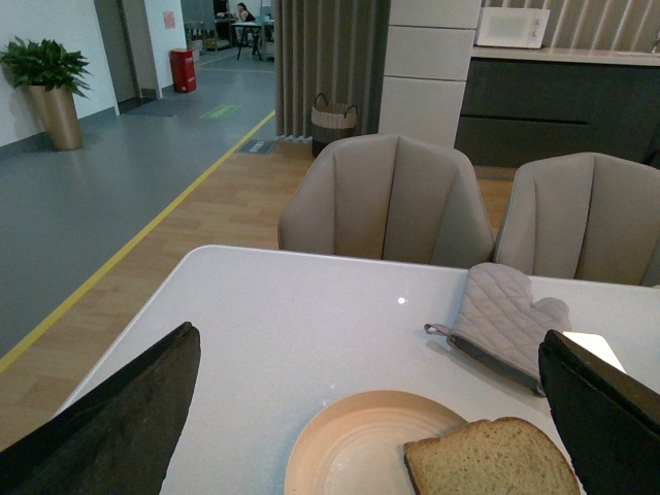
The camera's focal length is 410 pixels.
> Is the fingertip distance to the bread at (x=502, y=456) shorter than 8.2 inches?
No.
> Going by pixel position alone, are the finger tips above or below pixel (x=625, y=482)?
Above.
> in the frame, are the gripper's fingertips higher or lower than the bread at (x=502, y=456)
Higher.
